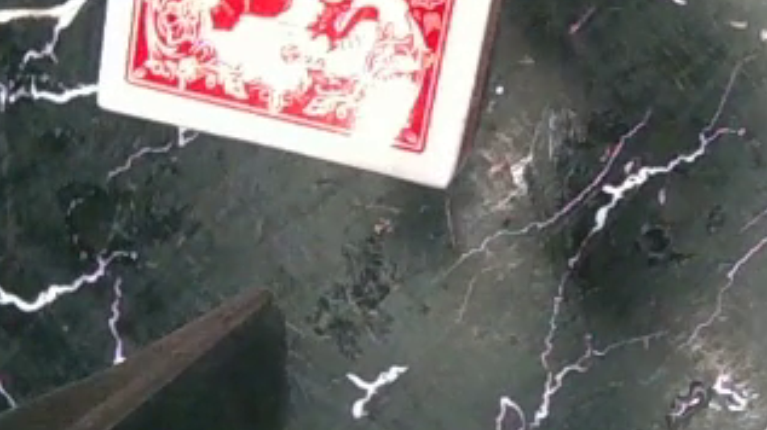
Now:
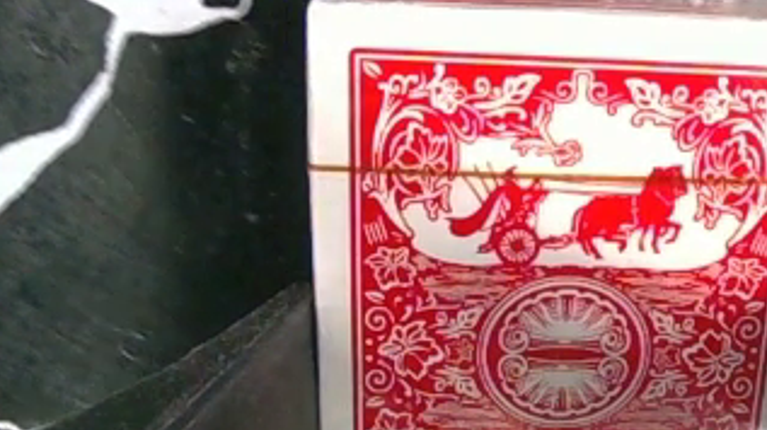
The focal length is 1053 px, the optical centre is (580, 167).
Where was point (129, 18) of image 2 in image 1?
out of view
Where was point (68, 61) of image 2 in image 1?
out of view
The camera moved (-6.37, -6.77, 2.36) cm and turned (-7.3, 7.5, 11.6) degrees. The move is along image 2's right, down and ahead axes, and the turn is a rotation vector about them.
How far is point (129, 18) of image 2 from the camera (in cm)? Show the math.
Match in image 1: out of view, so can't triangulate
Depth by eye ≈ 13.6 cm
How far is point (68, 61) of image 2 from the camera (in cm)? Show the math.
Match in image 1: out of view, so can't triangulate
Depth by eye ≈ 13.7 cm
